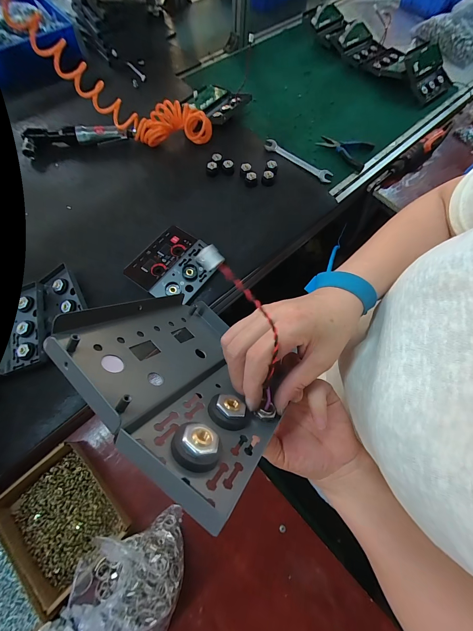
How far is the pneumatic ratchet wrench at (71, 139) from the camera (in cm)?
68.4
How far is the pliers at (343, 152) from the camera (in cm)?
74.6
